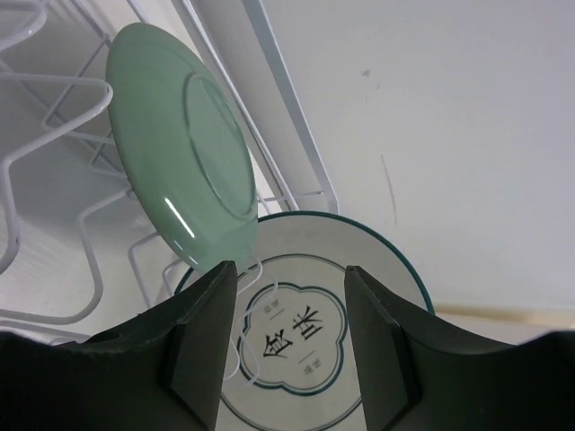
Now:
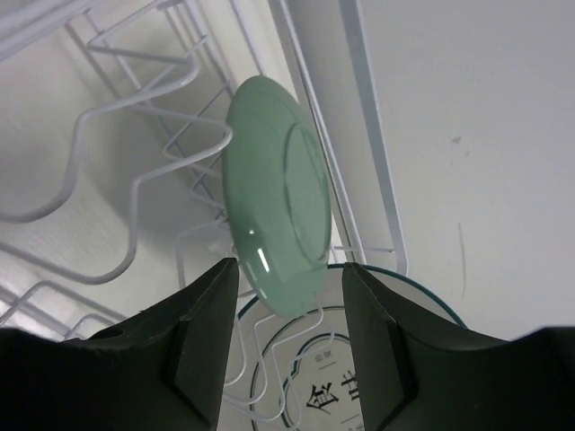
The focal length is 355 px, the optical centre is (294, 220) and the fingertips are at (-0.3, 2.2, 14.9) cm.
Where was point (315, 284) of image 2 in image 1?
[248, 239]
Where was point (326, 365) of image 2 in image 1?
[276, 313]
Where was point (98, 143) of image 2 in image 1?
out of view
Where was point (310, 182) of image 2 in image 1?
[222, 136]
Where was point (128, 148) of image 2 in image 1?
out of view
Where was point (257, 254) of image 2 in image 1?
[178, 222]
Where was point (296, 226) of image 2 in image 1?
[214, 185]
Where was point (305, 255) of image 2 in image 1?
[230, 212]
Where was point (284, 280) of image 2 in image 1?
[213, 242]
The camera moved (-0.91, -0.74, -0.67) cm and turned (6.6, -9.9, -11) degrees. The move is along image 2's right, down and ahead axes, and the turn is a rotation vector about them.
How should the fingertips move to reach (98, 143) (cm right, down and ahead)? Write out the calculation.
Same point in image 1: out of view, so can't triangulate
Depth by eye ≈ 19.3 cm
Right of the camera = (x − centre x) × depth / focal length = (98 − 294) × 19.3 / 355 = -10.7 cm
Down from the camera = (y − centre y) × depth / focal length = (143 − 220) × 19.3 / 355 = -4.2 cm
From the fingertips = (right, down, depth) − fingertips = (-10.7, -4.2, 19.3) − (-0.3, 2.2, 14.9) = (-10.4, -6.4, 4.4) cm
Would closing now pinch that exact spot? no
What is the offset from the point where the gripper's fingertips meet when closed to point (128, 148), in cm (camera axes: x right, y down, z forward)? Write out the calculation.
Same point in image 1: out of view, so can't triangulate
Depth by eye ≈ 20.8 cm
Right of the camera = (x − centre x) × depth / focal length = (128 − 294) × 20.8 / 355 = -9.7 cm
Down from the camera = (y − centre y) × depth / focal length = (148 − 220) × 20.8 / 355 = -4.2 cm
From the fingertips = (right, down, depth) − fingertips = (-9.7, -4.2, 20.8) − (-0.3, 2.2, 14.9) = (-9.4, -6.4, 5.9) cm
Would closing now pinch that exact spot? no
